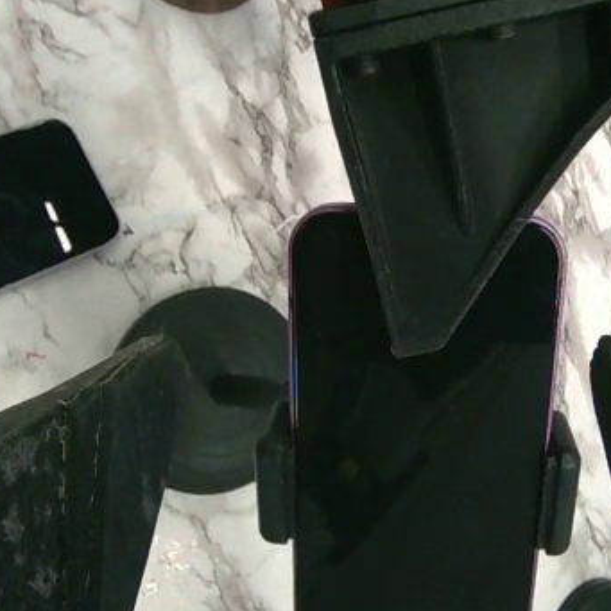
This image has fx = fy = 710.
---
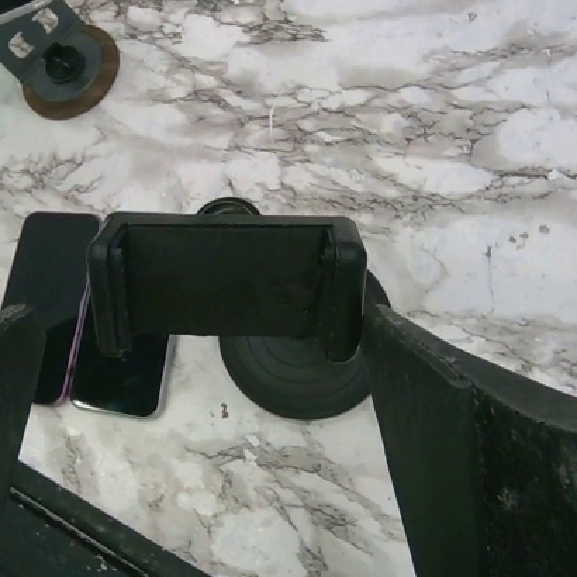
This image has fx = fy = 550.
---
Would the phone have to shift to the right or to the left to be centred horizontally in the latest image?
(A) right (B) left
(A) right
